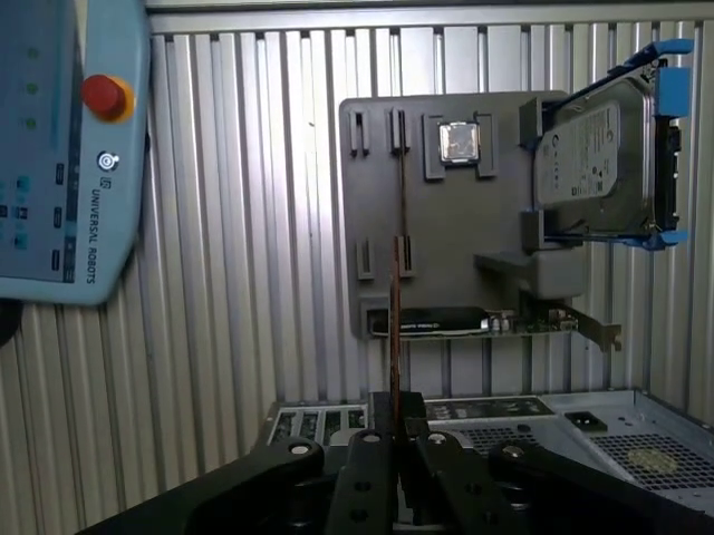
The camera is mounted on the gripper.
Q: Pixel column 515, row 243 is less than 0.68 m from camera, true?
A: yep
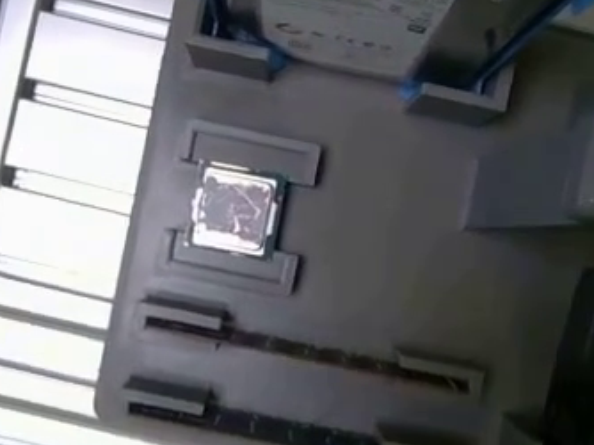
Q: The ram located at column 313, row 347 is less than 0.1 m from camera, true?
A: nope
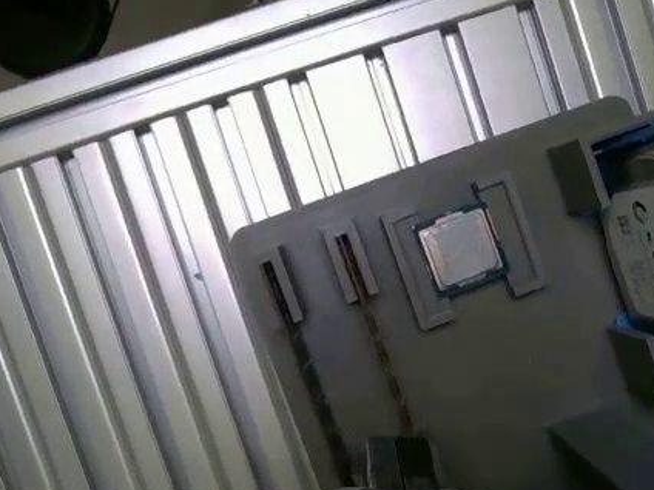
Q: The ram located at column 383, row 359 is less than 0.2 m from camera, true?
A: nope
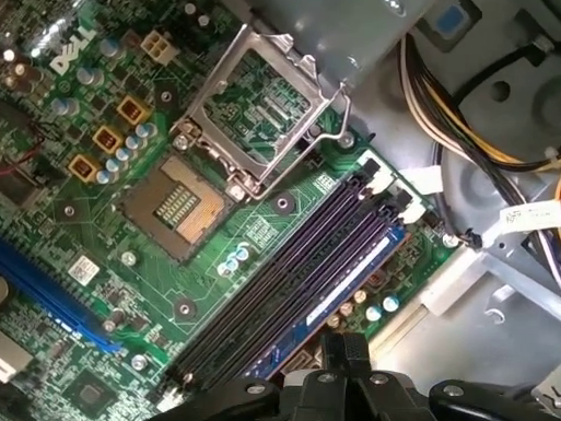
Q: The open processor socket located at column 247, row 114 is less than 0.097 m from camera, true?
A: nope
